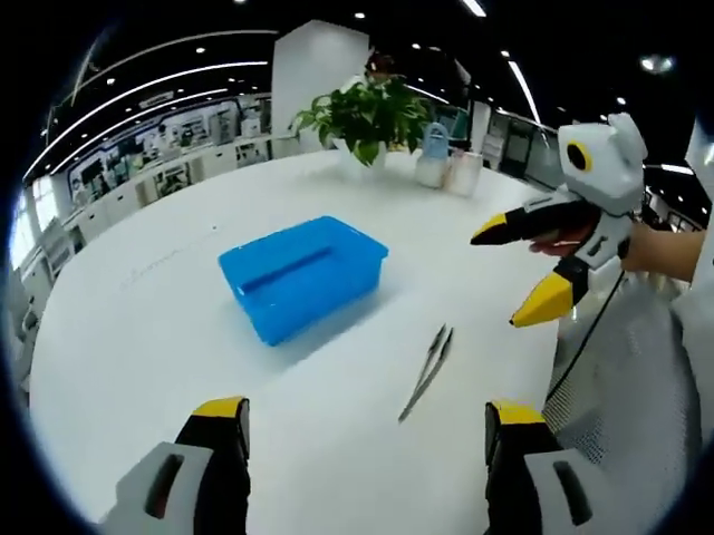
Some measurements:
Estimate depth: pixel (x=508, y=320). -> about 26.7 cm
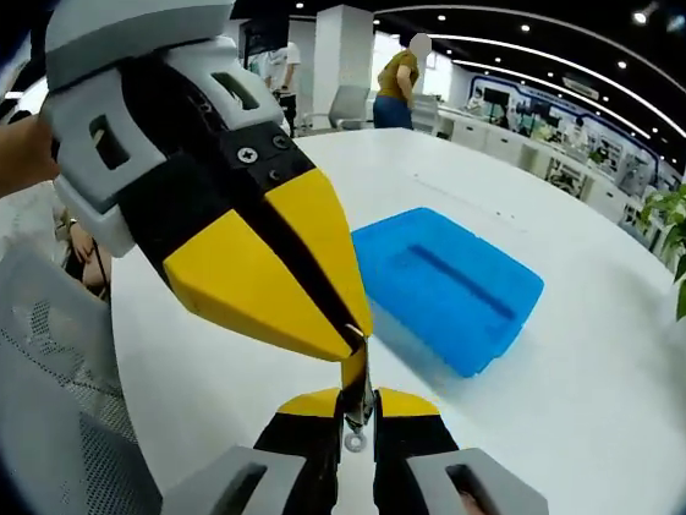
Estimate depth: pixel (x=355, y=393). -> about 8.3 cm
